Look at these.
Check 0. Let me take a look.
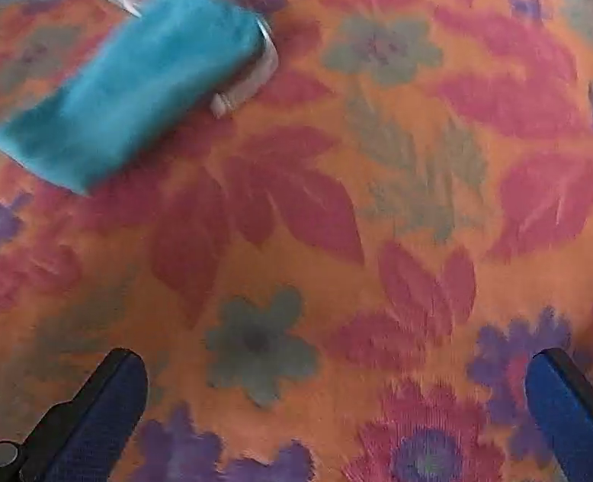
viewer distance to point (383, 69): 20 centimeters
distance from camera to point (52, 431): 8 centimeters
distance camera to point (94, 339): 14 centimeters
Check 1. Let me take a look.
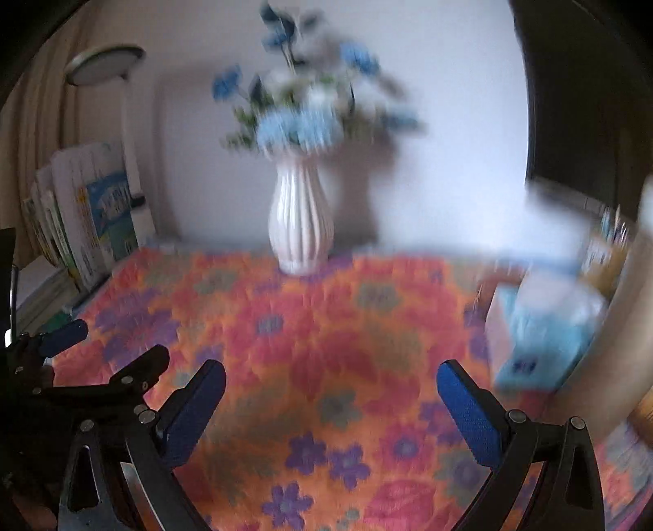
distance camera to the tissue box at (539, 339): 14 centimeters
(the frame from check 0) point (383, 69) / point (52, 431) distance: 19 centimeters
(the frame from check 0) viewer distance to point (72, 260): 16 centimeters
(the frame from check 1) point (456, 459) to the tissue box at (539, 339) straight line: 11 centimeters
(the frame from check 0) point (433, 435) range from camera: 11 centimeters
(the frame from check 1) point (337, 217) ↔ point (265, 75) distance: 28 centimeters
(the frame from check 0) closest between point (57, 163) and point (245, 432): point (245, 432)
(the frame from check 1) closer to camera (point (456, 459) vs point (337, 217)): point (456, 459)
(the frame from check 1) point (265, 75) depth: 25 centimeters
